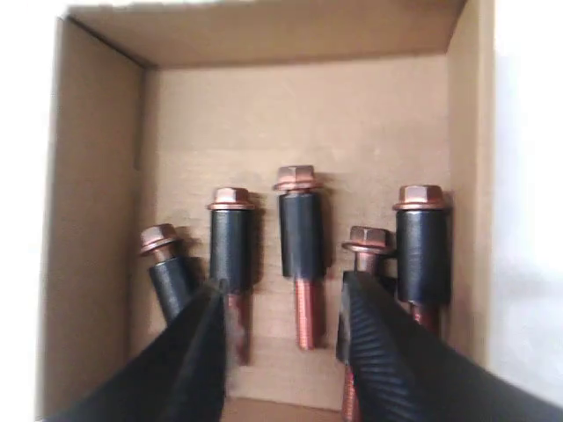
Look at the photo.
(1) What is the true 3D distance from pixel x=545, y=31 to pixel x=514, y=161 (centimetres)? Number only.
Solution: 7.0
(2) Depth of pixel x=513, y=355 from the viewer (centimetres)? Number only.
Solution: 19.7
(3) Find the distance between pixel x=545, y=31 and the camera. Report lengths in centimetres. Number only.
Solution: 22.1
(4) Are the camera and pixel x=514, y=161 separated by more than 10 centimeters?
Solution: yes
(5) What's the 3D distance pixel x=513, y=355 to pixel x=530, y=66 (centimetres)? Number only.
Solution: 14.1
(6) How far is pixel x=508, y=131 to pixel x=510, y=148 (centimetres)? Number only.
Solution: 0.9
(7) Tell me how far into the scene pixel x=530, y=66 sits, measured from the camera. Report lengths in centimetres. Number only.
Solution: 22.0
